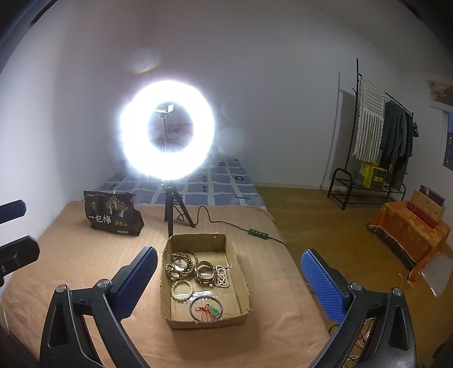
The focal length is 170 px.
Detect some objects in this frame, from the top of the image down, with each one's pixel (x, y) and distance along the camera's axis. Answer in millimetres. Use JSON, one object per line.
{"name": "ring light", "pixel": [145, 157], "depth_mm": 460}
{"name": "yellow box", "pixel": [374, 176], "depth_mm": 1480}
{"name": "black snack bag", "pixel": [111, 212], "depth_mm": 496}
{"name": "cardboard box", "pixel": [216, 248], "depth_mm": 496}
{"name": "wooden bead bracelet", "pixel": [174, 275], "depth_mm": 397}
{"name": "silver bangle", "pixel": [201, 280], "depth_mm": 379}
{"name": "white bead bracelet", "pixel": [220, 280], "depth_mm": 400}
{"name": "white bead bracelet", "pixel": [187, 296], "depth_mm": 336}

